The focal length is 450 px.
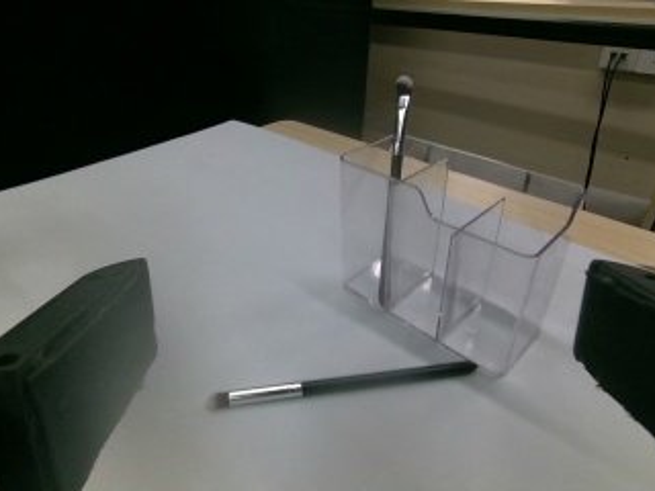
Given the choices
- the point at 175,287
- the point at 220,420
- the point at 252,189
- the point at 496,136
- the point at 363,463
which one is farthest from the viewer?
the point at 496,136

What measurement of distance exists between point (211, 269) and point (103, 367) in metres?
0.29

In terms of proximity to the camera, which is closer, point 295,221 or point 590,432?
point 590,432

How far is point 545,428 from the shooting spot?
228 millimetres

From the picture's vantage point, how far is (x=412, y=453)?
220 mm

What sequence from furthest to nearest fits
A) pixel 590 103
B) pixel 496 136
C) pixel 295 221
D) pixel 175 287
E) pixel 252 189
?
pixel 496 136 > pixel 590 103 > pixel 252 189 > pixel 295 221 > pixel 175 287

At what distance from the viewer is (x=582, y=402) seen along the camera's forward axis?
240 millimetres

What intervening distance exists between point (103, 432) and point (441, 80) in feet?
5.39

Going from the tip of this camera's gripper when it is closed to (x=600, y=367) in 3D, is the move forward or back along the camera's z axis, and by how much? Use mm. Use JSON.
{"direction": "back", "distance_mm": 31}

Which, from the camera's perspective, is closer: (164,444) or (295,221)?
(164,444)

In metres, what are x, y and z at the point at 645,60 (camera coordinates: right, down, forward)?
(0.813, -0.474, 1.131)

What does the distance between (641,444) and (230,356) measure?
22.4 cm

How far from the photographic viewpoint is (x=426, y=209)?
0.24 m

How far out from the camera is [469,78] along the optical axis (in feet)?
4.81

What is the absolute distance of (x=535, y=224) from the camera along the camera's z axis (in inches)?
9.95

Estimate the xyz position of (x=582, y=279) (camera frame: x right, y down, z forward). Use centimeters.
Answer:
(18.7, 2.5, 32.6)

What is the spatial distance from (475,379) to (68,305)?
0.769 feet

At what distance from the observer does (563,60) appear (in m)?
1.26

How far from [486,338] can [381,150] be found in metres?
0.14

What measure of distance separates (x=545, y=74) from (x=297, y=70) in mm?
739

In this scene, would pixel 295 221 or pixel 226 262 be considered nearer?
pixel 226 262

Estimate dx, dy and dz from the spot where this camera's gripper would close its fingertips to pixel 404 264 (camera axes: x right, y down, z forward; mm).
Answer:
(38, 5, 157)

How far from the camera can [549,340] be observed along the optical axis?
27.8cm

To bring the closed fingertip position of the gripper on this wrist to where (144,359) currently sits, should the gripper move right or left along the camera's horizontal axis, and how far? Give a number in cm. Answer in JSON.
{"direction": "left", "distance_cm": 4.2}

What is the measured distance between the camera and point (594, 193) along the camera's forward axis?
1366 millimetres

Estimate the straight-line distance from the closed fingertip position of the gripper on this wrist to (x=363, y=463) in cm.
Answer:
14.4

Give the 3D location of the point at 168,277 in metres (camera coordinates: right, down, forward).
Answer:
(-0.123, 0.025, 0.343)
